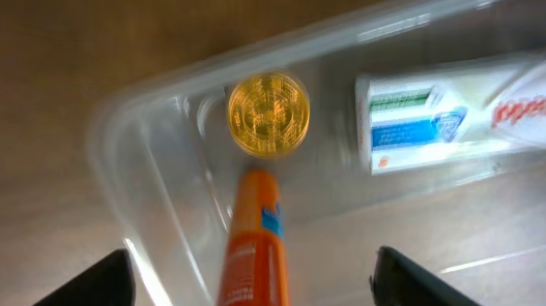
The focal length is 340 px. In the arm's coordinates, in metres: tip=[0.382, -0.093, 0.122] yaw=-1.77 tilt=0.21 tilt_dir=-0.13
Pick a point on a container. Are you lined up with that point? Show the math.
Container: pixel (491, 231)
Where the gripper would land: (257, 149)
Offset right in the picture ~ 0.168 m
Offset up in the picture ~ -0.058 m
Picture right, in the arm's axes = (cos(yaw), sin(yaw)) = (cos(-1.77), sin(-1.77)) = (-0.198, -0.980)
Picture up, in the arm's axes = (-sin(yaw), cos(yaw)) = (0.980, -0.198)
Move = offset right * picture right + offset up * picture up = 0.168 * (-0.198, -0.980) + (-0.058) * (0.980, -0.198) = (-0.090, -0.153) m
Target = tip + move = (0.382, -0.093) + (-0.090, -0.153) = (0.292, -0.246) m
Distance to move = sqrt((-0.090)**2 + (-0.153)**2) = 0.178 m
Lined up (within 0.02 m)? 0.178 >= 0.02, so no
